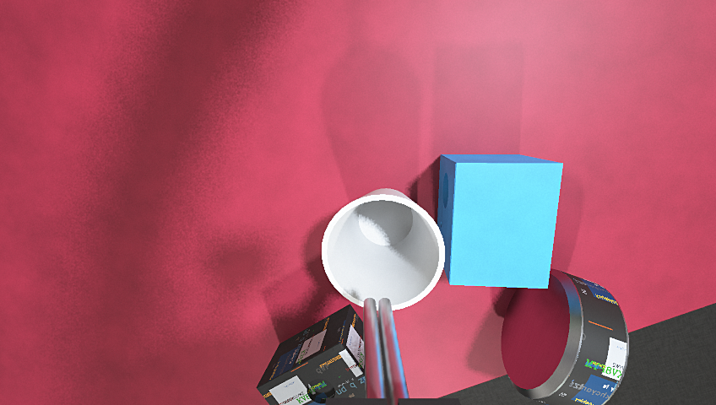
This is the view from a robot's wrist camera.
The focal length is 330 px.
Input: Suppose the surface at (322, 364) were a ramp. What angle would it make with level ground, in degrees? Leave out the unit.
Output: 0
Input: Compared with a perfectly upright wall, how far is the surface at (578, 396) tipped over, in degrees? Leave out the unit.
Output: 74
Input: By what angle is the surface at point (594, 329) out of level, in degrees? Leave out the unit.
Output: 37
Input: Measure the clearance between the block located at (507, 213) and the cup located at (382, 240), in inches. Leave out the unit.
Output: 0.3
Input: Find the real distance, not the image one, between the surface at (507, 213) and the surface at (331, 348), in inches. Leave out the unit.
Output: 5.8
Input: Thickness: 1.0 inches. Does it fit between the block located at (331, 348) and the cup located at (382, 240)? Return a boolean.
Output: true
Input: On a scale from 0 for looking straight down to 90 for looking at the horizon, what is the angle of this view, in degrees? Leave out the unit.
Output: 14
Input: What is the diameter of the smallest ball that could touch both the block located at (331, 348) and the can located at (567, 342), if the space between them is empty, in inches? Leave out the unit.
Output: 3.5
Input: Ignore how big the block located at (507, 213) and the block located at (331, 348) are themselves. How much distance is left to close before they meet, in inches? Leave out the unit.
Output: 3.4
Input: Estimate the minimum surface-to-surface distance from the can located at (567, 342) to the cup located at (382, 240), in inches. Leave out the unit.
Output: 3.1
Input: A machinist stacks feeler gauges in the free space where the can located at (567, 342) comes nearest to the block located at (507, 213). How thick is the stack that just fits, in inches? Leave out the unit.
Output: 0.6
